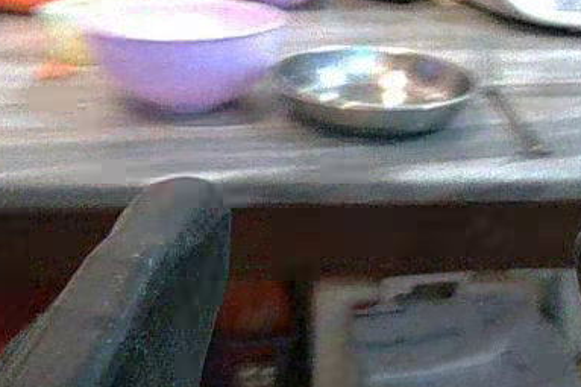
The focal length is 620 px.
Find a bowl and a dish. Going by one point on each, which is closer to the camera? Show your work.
Bowl: at (184, 46), depth: about 39.7 cm
Dish: at (372, 88), depth: about 50.2 cm
Compare the depths: 39.7 < 50.2
Closer: bowl
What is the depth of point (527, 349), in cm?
92.5
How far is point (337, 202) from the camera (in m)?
0.38
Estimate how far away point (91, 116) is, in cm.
43.6
